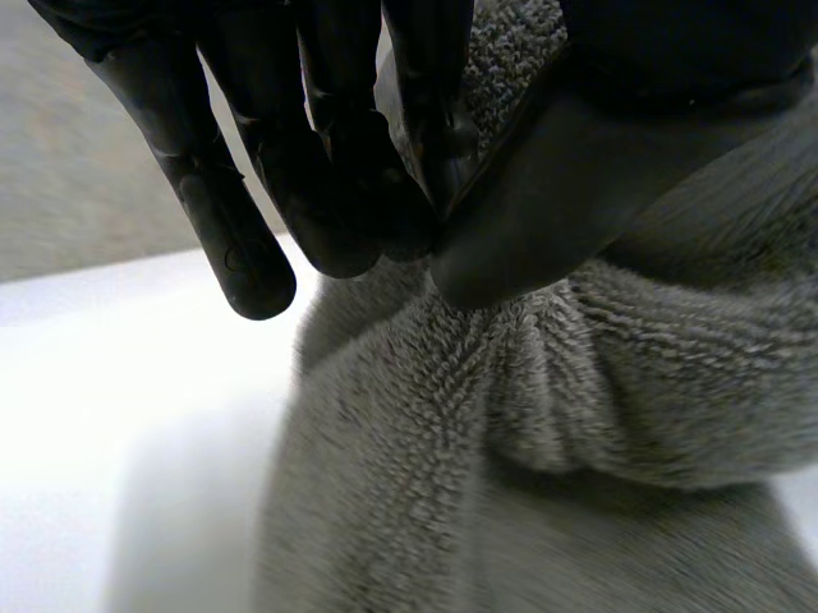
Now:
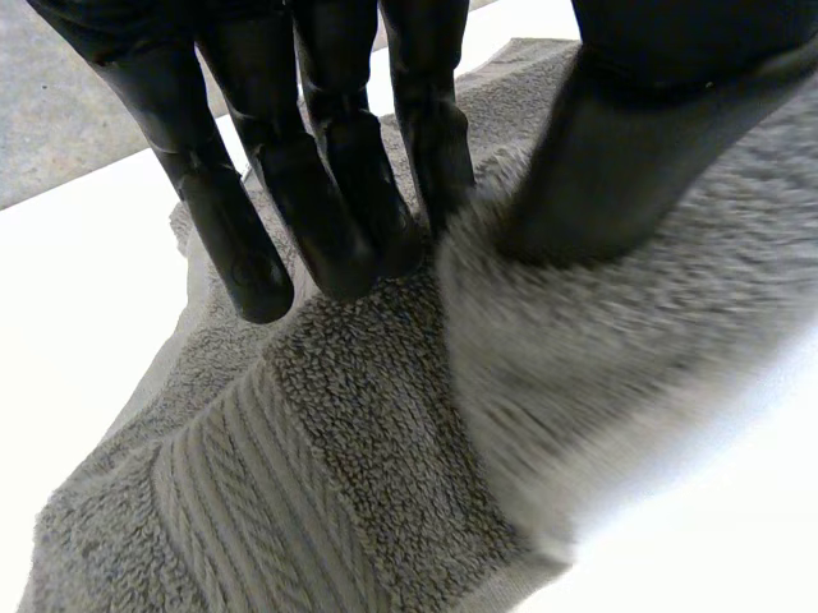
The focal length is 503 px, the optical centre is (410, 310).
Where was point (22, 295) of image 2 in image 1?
[226, 317]
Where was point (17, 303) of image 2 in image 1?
[222, 322]
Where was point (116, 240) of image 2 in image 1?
[302, 294]
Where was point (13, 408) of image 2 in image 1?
[220, 400]
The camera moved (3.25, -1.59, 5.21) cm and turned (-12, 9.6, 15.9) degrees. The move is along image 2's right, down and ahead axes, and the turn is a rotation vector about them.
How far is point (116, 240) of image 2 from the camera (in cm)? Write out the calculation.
Match in image 1: (302, 294)
Lens distortion: small
With the camera's turn undone = (302, 294) rotated by (12, -9.6, -15.9) degrees = (191, 229)
Parallax in x = 191 - 116 = 75 px
Pixels from centre = 191 - 410 = -219 px
Depth = (focal length * move right - pixels from centre * move ahead) / parallax = (503 * 3.25 - (-219) * 5.21) / 75 = (1634.75 - (-1140.99)) / 75 = 2775.74 / 75 = 37.0 cm
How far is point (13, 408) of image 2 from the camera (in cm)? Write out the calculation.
Match in image 1: (220, 400)
Lens distortion: small
With the camera's turn undone = (220, 400) rotated by (12, -9.6, -15.9) degrees = (144, 360)
Parallax in x = 144 - 13 = 131 px
Pixels from centre = 144 - 410 = -266 px
Depth = (focal length * move right - pixels from centre * move ahead) / parallax = (503 * 3.25 - (-266) * 5.21) / 131 = (1634.75 - (-1385.86)) / 131 = 3020.61 / 131 = 23.1 cm
